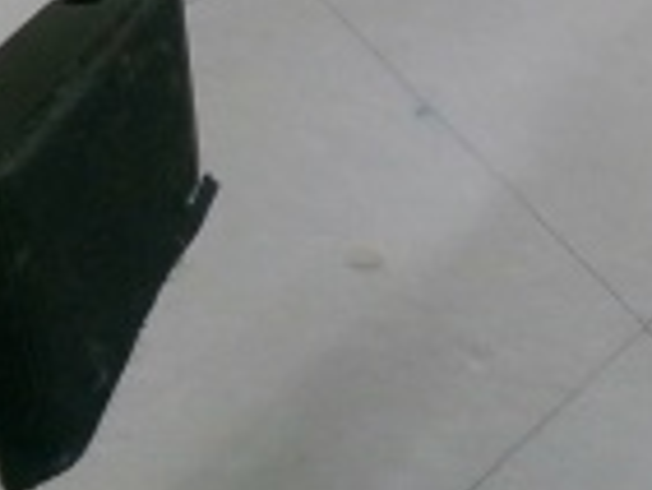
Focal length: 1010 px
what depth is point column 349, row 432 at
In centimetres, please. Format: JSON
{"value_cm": 14.5}
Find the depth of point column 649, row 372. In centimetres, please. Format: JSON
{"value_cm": 14.5}
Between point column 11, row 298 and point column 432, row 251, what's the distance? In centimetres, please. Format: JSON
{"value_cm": 8.4}
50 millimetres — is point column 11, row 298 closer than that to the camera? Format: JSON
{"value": false}
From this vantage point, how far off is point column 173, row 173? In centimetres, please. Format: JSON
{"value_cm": 10.8}
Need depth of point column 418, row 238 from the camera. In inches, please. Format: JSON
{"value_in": 6.1}
